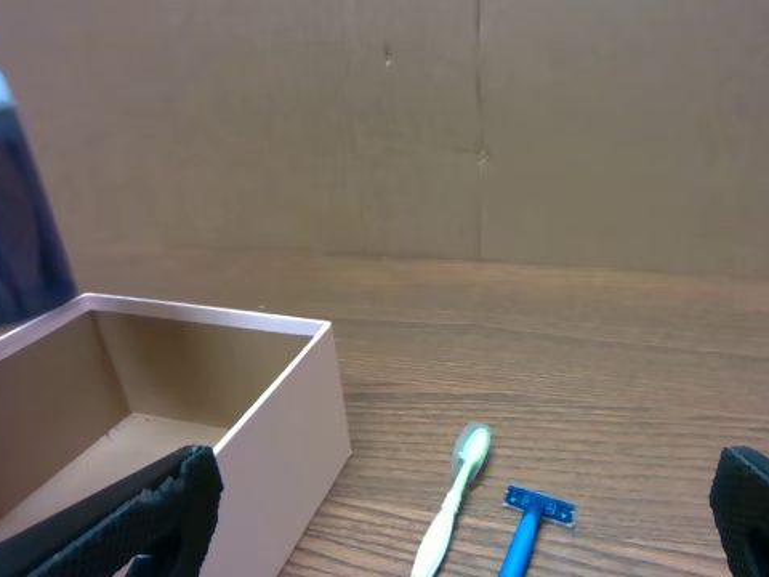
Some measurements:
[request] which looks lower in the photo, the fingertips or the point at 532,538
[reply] the point at 532,538
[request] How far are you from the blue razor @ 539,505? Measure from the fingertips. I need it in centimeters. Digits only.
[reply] 22.9
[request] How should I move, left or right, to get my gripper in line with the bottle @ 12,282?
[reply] left
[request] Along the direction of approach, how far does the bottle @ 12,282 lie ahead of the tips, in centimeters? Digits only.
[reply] 12.7
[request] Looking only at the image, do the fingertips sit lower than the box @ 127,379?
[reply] yes
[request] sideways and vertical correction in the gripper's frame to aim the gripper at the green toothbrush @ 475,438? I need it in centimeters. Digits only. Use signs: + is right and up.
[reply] 1.0, -15.8
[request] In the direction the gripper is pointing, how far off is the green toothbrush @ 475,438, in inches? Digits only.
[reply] 7.6
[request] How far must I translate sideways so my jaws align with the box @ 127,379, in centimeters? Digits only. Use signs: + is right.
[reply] -24.7
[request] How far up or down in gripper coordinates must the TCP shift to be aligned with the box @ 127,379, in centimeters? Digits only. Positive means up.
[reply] -15.0
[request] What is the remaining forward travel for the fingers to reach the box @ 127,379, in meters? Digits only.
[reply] 0.246
